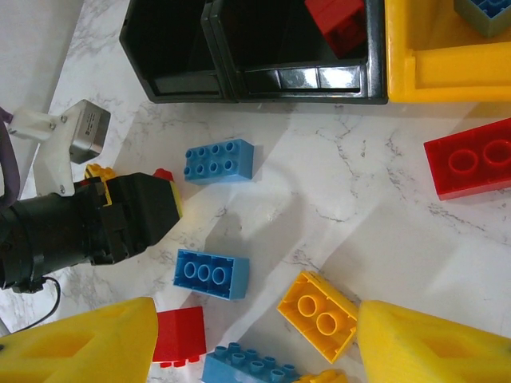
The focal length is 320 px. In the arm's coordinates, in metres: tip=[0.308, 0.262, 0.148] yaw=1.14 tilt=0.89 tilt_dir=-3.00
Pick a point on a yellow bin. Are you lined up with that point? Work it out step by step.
Yellow bin: at (441, 60)
Going straight down, the gripper lands at: (374, 300)
Offset right in the picture ≈ 0.059 m
Offset up in the picture ≈ 0.122 m
Picture right, in the arm's axes = (cos(yaw), sin(yaw)) = (cos(1.14), sin(1.14)) = (0.418, 0.909)
Picture up, in the arm's axes = (-sin(yaw), cos(yaw)) = (-0.909, 0.418)
Move = offset right × picture right + offset up × picture up = 0.059 × (0.418, 0.909) + 0.122 × (-0.909, 0.418) = (-0.086, 0.105) m
New position = tip + move = (0.308, 0.262) + (-0.086, 0.105) = (0.222, 0.367) m
Length of the move = √((-0.086)² + 0.105²) = 0.136 m
Lined up (within 0.02 m)? 0.136 ≥ 0.02, so no
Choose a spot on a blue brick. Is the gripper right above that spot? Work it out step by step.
Blue brick: at (226, 161)
Going straight down, the gripper lands at: (374, 300)
Offset right in the picture ≈ -0.102 m
Offset up in the picture ≈ 0.107 m
Picture right, in the arm's axes = (cos(yaw), sin(yaw)) = (cos(1.14), sin(1.14)) = (0.418, 0.909)
Picture up, in the arm's axes = (-sin(yaw), cos(yaw)) = (-0.909, 0.418)
Move = offset right × picture right + offset up × picture up = -0.102 × (0.418, 0.909) + 0.107 × (-0.909, 0.418) = (-0.140, -0.048) m
New position = tip + move = (0.308, 0.262) + (-0.140, -0.048) = (0.168, 0.214) m
Length of the move = √((-0.140)² + (-0.048)²) = 0.148 m
Lined up (within 0.02 m)? 0.148 ≥ 0.02, so no
